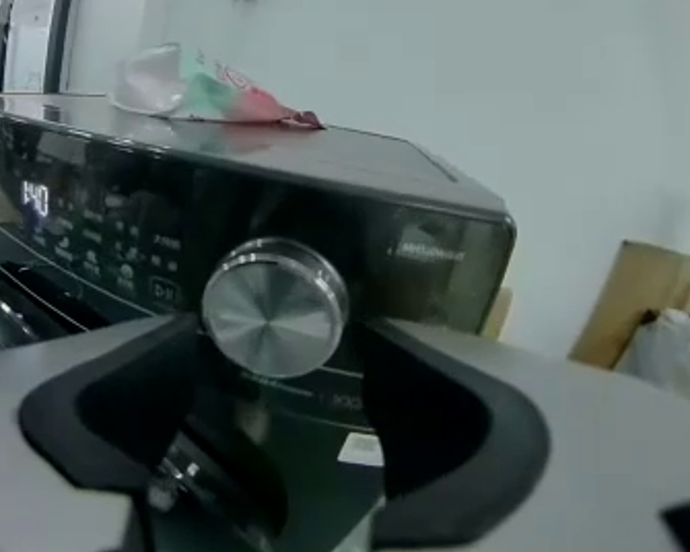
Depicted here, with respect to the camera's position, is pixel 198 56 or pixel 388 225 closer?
pixel 388 225

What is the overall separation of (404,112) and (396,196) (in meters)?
0.76

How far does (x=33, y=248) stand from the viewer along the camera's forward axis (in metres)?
0.15

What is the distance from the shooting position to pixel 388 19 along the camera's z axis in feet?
2.13

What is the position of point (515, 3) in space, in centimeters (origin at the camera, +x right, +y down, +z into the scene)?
(51.1, -66.9, 60.0)

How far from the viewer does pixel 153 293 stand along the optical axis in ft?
0.49

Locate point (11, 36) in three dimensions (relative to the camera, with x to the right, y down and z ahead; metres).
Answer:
(-2.128, -1.375, 0.858)

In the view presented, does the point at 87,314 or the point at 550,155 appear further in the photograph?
the point at 550,155

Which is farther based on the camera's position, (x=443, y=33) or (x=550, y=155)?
(x=550, y=155)

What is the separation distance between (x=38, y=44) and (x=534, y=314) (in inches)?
107.81

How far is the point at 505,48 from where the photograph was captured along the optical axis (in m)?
0.66

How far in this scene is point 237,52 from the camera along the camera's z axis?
711 millimetres

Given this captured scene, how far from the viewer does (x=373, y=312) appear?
0.510 ft

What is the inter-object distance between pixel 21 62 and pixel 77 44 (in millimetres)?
599

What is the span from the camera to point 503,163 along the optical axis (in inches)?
31.97

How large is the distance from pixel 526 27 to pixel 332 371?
38.09 inches

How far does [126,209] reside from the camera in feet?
0.36
